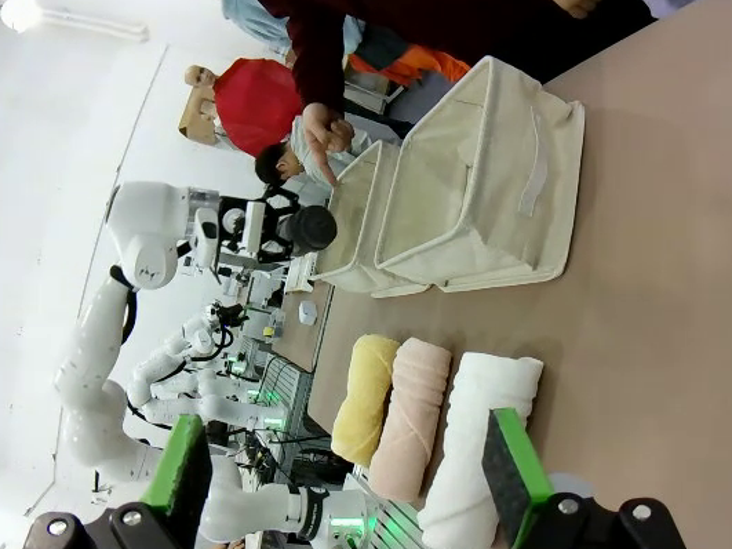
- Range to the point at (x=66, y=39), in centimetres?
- 446.4cm
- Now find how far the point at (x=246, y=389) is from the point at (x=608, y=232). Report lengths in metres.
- 2.619m
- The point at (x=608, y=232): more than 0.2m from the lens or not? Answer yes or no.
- Yes
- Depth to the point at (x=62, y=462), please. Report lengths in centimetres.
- 435.1cm
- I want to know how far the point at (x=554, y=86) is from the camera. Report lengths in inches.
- 23.6in
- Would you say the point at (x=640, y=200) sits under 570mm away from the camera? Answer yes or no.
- Yes
